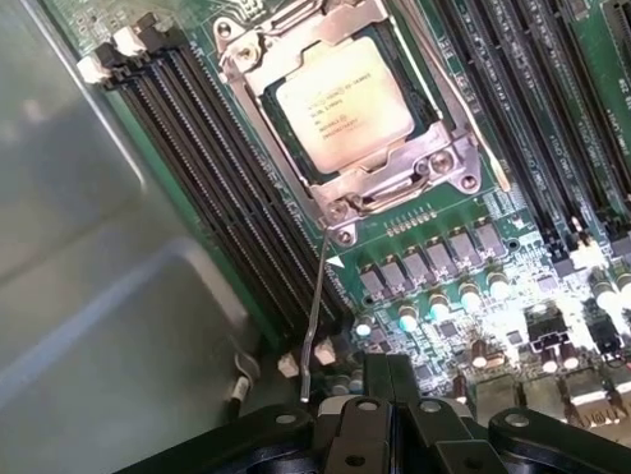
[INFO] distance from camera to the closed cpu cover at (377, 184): 19.3 centimetres
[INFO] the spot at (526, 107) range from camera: 17.1 centimetres
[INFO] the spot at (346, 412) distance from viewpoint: 10.8 centimetres
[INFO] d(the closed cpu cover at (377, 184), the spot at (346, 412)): 10.5 centimetres
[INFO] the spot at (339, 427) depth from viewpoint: 10.2 centimetres
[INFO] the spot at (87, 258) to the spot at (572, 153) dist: 17.6 centimetres
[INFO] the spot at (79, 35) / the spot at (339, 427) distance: 19.0 centimetres
